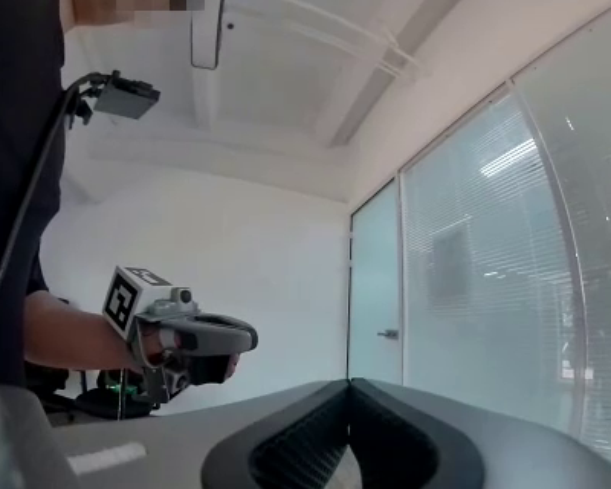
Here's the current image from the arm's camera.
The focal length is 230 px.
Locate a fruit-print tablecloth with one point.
I can't tell, because I don't see any fruit-print tablecloth.
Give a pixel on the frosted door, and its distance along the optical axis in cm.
(375,312), 171 centimetres
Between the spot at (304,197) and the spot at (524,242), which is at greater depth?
The spot at (304,197) is farther.
